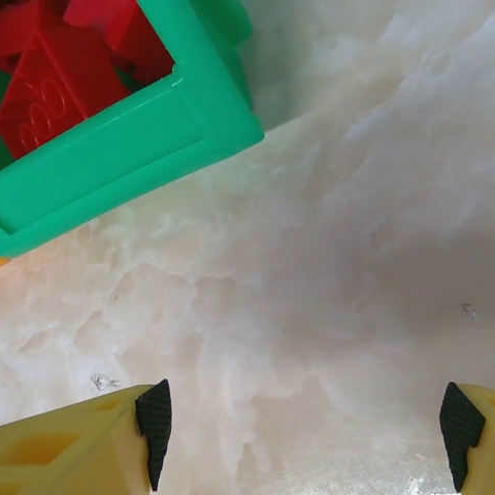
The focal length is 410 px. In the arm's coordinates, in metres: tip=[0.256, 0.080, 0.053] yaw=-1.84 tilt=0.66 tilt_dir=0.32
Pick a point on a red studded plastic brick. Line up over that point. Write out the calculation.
Red studded plastic brick: at (65, 81)
Where the gripper would land: (357, 368)
Error right in the image ~ -0.086 m
Error up in the image ~ 0.096 m
Image right, in the arm's axes = (cos(yaw), sin(yaw)) = (cos(-1.84), sin(-1.84)) = (-0.266, -0.964)
Image up, in the arm's axes = (-sin(yaw), cos(yaw)) = (0.964, -0.266)
Move = error right * image right + error up * image up = -0.086 * (-0.266, -0.964) + 0.096 * (0.964, -0.266) = (0.115, 0.057) m
Goal = tip + move = (0.256, 0.080) + (0.115, 0.057) = (0.371, 0.137) m
Distance to move = sqrt(0.115**2 + 0.057**2) = 0.128 m
Lined up to begin with (within 0.02 m)? 0.128 >= 0.02, so no
